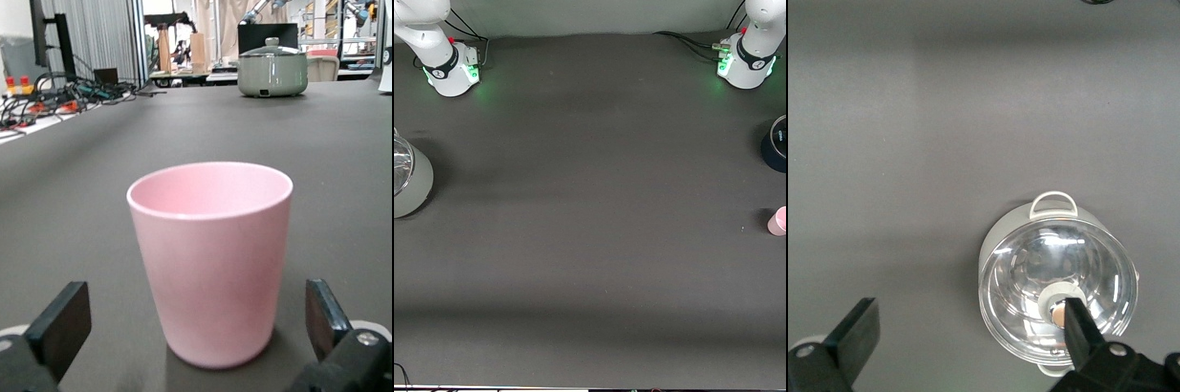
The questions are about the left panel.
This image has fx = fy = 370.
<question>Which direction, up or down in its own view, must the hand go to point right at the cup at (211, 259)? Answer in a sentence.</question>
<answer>Seen from the hand camera, aiming at the cup at (211, 259) calls for a shift up.</answer>
